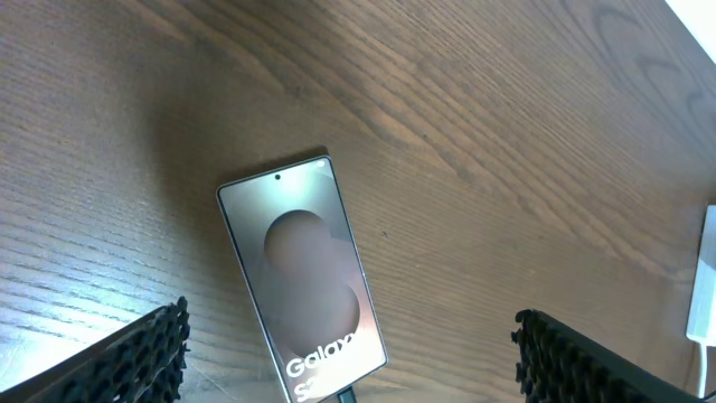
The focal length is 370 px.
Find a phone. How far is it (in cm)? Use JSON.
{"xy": [282, 205], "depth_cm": 23.4}
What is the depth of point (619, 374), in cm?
6.7
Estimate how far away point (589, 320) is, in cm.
41.5
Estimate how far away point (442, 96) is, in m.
0.307
